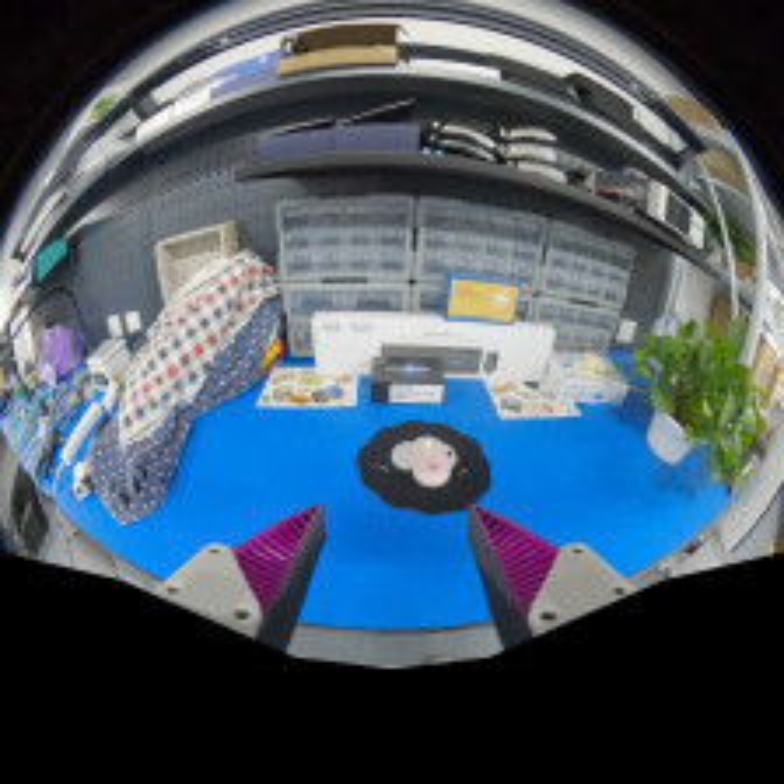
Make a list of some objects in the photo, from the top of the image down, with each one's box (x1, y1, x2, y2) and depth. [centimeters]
clear plastic drawer cabinet: [413, 196, 546, 290], 56.6 cm
clear plastic drawer cabinet: [276, 196, 413, 284], 57.4 cm
clear plastic drawer cabinet: [539, 220, 634, 308], 57.6 cm
polka dot cloth: [119, 252, 276, 448], 52.2 cm
yellow box: [444, 273, 522, 322], 57.7 cm
clear plastic drawer cabinet: [284, 284, 410, 357], 65.5 cm
white keyboard box: [312, 312, 556, 382], 64.2 cm
small black box: [371, 357, 444, 402], 59.8 cm
sticker sheet: [256, 368, 357, 410], 65.3 cm
sticker sheet: [486, 382, 581, 420], 64.0 cm

